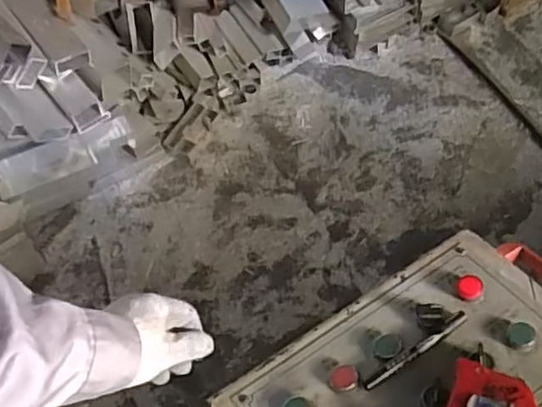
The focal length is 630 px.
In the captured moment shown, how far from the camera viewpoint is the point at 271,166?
5.272ft

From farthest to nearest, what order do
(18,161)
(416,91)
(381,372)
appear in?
(416,91) → (18,161) → (381,372)

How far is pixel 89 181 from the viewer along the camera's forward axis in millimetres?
1501

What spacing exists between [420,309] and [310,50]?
43.29 inches

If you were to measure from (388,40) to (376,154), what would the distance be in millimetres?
350

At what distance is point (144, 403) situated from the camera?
137.3cm

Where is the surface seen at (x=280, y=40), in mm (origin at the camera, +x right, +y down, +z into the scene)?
(27, -402, 1589)

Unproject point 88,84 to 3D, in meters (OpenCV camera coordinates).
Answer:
(-0.420, -0.278, 1.563)

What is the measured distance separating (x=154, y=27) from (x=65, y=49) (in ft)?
0.679

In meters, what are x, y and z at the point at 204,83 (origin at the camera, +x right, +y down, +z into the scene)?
(-0.161, -0.299, 1.628)

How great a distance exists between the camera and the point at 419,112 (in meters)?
1.635

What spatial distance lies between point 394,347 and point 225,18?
45.74 inches

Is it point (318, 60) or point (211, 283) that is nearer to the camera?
point (211, 283)

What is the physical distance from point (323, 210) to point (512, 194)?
0.486m

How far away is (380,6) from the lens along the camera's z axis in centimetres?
156.3

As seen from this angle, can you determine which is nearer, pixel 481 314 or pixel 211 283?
pixel 481 314

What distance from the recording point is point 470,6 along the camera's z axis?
1.740 meters

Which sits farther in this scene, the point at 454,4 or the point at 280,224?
the point at 454,4

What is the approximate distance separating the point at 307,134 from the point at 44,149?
616 millimetres

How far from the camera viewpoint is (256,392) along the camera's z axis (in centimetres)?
64.3

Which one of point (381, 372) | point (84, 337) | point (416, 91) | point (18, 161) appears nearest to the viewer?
point (84, 337)

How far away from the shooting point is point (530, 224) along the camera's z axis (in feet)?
4.973

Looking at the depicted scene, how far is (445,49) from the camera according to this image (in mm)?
1705
